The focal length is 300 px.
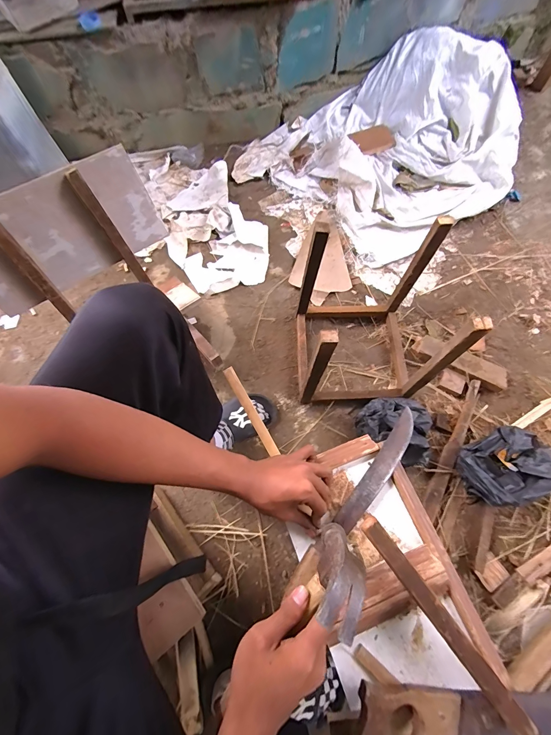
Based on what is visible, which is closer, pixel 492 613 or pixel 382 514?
pixel 382 514

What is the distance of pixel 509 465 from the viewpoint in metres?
0.713

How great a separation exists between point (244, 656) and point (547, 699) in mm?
396

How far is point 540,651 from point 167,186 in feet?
5.351

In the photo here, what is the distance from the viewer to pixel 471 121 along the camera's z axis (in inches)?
42.22

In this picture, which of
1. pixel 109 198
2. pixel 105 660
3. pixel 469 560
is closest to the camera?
pixel 105 660

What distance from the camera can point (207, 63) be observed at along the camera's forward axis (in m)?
1.002

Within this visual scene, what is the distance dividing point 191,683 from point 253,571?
227 millimetres

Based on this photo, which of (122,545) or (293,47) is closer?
(122,545)

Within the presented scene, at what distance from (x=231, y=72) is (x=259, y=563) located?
4.908 feet

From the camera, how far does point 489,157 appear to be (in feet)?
3.328

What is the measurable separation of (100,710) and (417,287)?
3.550ft

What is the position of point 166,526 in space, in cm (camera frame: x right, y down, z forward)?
(-24.4, 35.7, 68.1)

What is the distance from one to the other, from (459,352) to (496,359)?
391 mm

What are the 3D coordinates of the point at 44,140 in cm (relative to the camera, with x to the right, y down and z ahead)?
(-71.6, -70.4, 94.2)

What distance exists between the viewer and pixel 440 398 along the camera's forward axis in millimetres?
825

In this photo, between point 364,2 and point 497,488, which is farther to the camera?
point 364,2

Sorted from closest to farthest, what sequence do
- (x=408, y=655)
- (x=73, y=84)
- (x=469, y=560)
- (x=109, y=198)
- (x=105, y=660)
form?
1. (x=105, y=660)
2. (x=408, y=655)
3. (x=109, y=198)
4. (x=469, y=560)
5. (x=73, y=84)

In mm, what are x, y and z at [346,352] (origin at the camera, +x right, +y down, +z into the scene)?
(209, -45, 887)

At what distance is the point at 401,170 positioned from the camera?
3.562 feet

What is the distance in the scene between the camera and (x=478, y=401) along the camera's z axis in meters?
0.822

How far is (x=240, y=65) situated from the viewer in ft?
3.352

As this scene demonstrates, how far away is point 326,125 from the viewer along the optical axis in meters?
1.193
